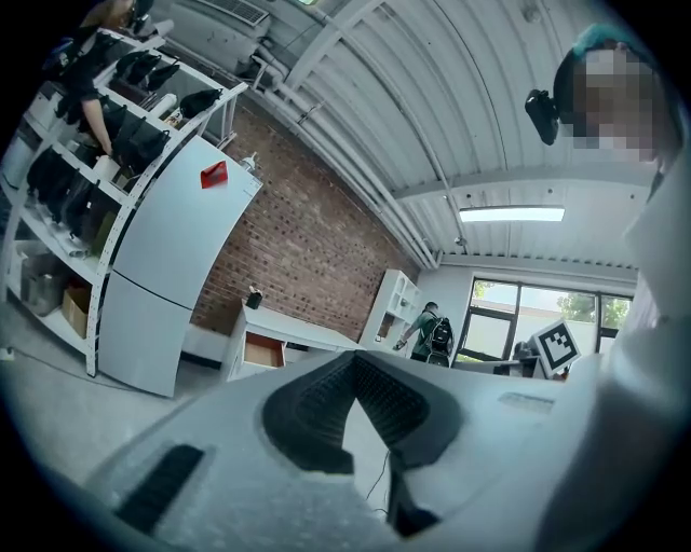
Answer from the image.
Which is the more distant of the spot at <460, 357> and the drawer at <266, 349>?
spot at <460, 357>
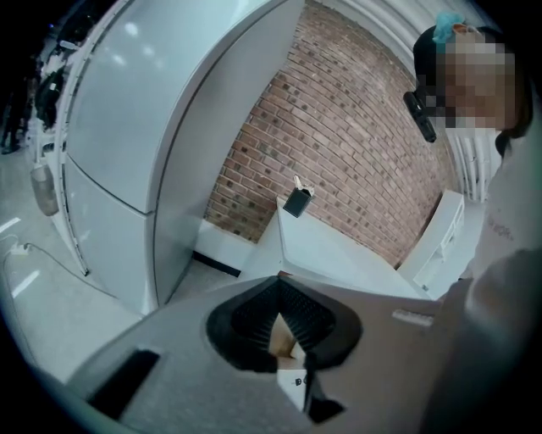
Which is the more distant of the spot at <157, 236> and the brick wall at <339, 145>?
brick wall at <339, 145>
